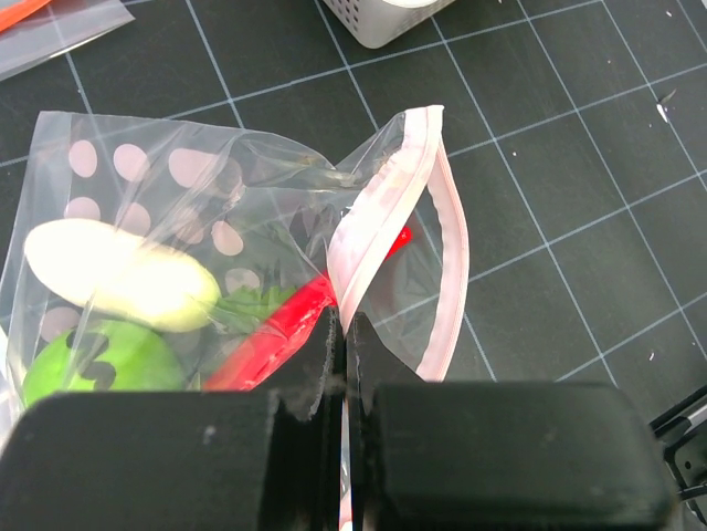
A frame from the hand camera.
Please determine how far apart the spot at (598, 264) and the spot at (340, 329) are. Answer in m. about 0.357 m
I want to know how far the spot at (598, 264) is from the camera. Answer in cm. about 39.8 cm
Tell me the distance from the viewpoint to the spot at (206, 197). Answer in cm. about 33.4 cm
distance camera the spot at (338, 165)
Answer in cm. about 36.0 cm
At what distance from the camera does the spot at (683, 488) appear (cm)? about 36.2 cm
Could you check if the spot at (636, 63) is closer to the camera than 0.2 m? no
